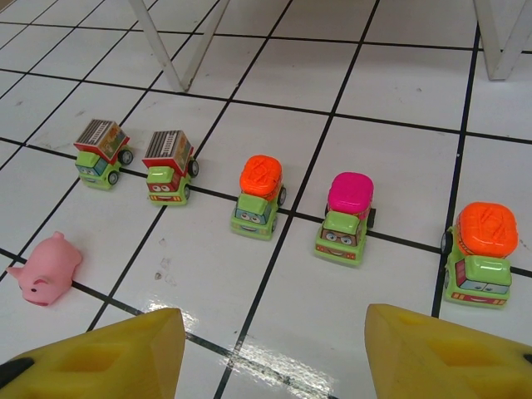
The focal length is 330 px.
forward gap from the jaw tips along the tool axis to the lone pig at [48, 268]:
4.4 inches
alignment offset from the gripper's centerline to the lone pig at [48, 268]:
left 6.0 inches, down 2.6 inches
